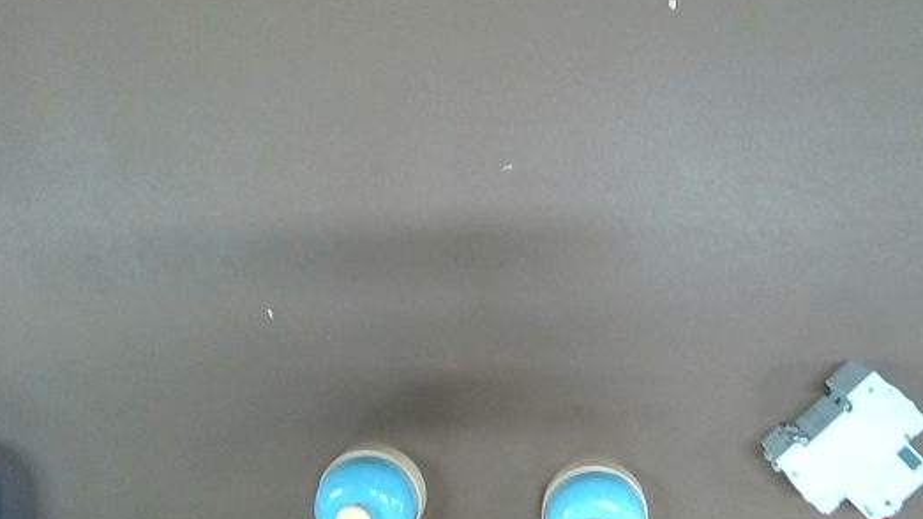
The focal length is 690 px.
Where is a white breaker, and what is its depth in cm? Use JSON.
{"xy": [847, 445], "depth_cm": 37.2}
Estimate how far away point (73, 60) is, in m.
0.394
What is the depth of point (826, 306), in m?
0.396
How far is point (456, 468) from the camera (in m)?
0.419
